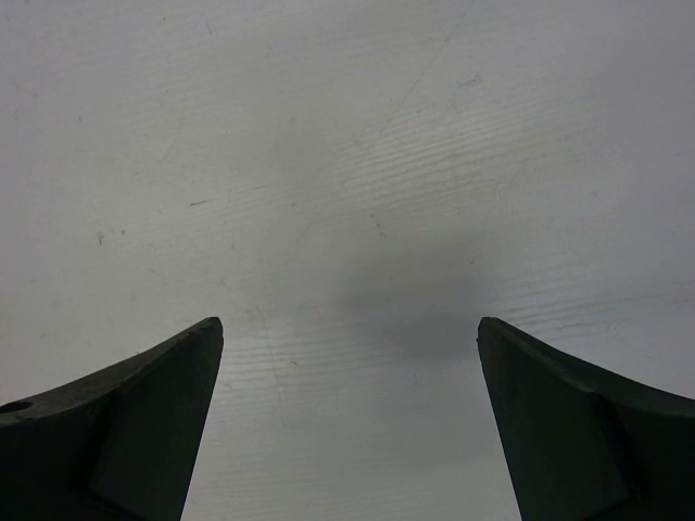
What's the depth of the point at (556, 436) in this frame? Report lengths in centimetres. 9.2 centimetres
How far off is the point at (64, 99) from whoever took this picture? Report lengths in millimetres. 223 millimetres
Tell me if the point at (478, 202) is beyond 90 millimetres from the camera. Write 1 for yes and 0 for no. 1
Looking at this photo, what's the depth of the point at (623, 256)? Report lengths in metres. 0.190 metres
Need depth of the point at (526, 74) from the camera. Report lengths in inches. 7.3 inches
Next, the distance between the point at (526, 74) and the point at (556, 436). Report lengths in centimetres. 15.7 centimetres
